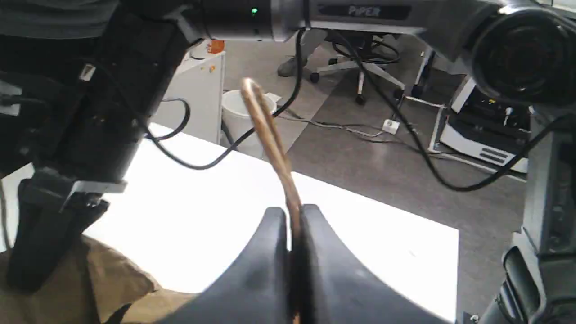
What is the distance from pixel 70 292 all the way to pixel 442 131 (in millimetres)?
2738

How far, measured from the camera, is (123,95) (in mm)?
284

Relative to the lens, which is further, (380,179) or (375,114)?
(375,114)

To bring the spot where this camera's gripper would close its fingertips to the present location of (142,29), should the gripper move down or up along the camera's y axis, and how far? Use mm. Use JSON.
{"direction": "up", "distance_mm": 106}

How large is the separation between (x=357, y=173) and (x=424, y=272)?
1584 mm

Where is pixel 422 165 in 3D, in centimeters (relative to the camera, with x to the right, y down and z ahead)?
(80.9, 15.6, 236.0)

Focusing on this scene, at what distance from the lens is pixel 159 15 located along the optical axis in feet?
0.941

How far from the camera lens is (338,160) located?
2278 mm

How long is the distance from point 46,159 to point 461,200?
2161 mm

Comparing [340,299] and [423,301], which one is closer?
[340,299]

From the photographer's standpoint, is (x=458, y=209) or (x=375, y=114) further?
(x=375, y=114)

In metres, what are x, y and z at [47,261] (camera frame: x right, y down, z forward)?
(-0.151, 0.079, 0.263)

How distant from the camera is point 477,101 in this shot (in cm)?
262.4

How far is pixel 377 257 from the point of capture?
0.637m

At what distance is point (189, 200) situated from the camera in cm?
69.8

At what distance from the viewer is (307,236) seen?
0.096 m

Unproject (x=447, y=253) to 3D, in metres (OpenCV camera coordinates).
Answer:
(0.268, 0.187, 0.665)

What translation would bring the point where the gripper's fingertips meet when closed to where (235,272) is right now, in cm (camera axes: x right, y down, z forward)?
(-1.1, -0.3, -4.2)

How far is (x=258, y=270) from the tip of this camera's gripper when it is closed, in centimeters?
4.2

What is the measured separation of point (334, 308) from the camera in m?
0.065

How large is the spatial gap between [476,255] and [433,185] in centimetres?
48.8

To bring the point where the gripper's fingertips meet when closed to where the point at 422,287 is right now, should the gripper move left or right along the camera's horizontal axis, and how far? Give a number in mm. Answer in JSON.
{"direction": "right", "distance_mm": 201}

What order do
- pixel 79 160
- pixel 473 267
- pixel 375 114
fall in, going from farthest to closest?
pixel 375 114 > pixel 473 267 > pixel 79 160

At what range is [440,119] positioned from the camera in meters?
2.913

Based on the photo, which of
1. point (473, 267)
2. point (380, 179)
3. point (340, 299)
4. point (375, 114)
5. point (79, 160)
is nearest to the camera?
point (340, 299)

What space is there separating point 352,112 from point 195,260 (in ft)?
7.684

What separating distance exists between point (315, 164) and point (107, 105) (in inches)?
77.56
